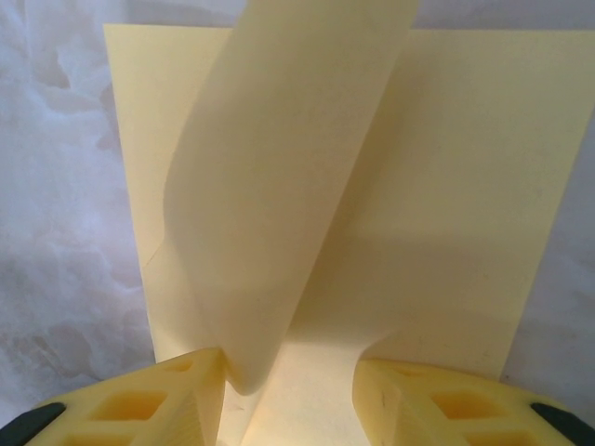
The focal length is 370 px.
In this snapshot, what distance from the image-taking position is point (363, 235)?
0.072 meters

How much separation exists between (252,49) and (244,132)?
1.5cm

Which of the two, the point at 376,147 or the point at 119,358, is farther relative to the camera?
the point at 119,358

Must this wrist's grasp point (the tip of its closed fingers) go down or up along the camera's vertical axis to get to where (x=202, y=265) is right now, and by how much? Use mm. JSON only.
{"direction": "up", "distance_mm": 26}

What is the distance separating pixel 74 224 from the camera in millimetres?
108

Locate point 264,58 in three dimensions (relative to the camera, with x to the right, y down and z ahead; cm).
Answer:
(-0.6, -3.1, 6.7)

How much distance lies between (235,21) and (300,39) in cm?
1.4

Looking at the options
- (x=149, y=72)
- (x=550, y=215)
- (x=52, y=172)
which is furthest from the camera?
(x=52, y=172)

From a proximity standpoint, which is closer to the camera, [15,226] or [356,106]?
[356,106]

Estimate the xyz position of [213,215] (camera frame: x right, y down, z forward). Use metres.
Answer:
(-0.019, -0.003, 0.083)

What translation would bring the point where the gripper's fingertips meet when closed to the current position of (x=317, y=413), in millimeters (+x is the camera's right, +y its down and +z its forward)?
(4, 13, 0)

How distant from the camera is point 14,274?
0.133m

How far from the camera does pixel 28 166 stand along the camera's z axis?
0.353 ft

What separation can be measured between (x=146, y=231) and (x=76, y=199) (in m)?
0.026

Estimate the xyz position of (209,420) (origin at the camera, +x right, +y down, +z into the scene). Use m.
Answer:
(-0.020, 0.043, 0.080)

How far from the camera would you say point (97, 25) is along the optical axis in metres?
0.080

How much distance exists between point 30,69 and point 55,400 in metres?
0.081

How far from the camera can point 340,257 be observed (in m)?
0.076

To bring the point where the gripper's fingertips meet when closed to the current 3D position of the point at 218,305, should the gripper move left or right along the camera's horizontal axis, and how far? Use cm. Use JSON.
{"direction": "left", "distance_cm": 2.1}

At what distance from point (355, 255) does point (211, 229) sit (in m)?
0.034

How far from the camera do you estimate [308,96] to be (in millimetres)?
67

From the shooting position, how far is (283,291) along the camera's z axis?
84 millimetres

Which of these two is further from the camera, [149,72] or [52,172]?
[52,172]

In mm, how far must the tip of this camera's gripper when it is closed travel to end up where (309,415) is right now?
15

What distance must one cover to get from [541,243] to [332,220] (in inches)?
1.43

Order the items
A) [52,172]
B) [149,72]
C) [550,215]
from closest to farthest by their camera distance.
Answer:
[550,215] → [149,72] → [52,172]

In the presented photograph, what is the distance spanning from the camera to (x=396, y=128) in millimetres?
63
